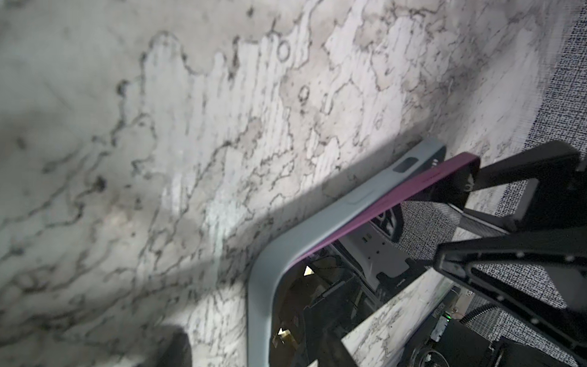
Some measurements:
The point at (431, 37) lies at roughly 153 millimetres from the camera.
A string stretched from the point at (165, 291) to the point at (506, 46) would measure 296 millimetres.
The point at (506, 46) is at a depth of 262 millimetres.
